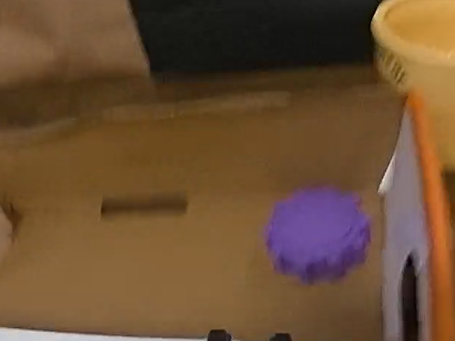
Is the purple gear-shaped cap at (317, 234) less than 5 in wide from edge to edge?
Yes
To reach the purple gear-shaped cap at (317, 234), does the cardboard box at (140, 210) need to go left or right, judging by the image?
Right
